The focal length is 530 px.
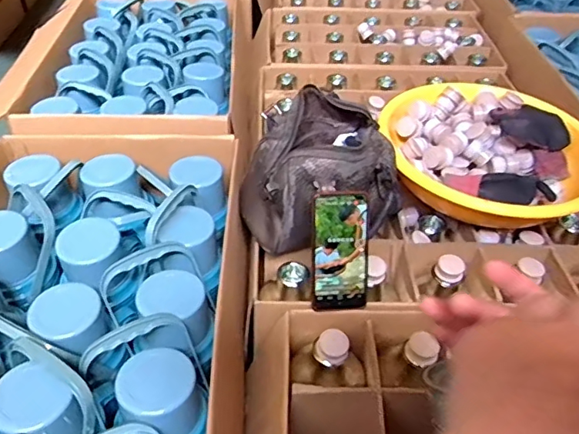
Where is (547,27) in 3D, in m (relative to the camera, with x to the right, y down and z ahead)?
(0.669, -0.492, 1.389)

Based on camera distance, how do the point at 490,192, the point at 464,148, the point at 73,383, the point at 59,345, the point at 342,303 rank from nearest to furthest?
1. the point at 73,383
2. the point at 59,345
3. the point at 342,303
4. the point at 490,192
5. the point at 464,148

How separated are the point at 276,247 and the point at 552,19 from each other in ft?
3.59

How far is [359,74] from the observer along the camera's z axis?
4.101 ft

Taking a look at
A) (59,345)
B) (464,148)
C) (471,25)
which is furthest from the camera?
(471,25)

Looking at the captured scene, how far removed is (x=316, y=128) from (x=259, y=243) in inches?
8.83

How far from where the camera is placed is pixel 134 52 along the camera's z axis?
118.6 centimetres

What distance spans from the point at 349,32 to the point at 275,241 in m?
0.85

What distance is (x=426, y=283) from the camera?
0.81 meters

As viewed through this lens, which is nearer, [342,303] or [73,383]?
[73,383]

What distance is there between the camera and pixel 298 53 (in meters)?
1.33

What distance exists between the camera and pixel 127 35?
1272mm

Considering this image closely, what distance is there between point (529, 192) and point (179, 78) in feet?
2.35

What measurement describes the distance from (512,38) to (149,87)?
90.2 centimetres

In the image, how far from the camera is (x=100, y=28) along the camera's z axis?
4.114 feet

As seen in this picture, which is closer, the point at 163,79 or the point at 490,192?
the point at 490,192

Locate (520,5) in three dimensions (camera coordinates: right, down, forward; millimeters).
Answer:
(636, -584, 1472)

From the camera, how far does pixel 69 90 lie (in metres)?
1.07

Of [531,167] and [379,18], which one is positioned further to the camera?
[379,18]

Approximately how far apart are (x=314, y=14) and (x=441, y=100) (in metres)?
0.67

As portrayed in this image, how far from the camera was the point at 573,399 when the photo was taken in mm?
204

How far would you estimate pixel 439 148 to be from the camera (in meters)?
0.92

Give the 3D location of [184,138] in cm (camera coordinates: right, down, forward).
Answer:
(-18.4, -13.7, 92.1)
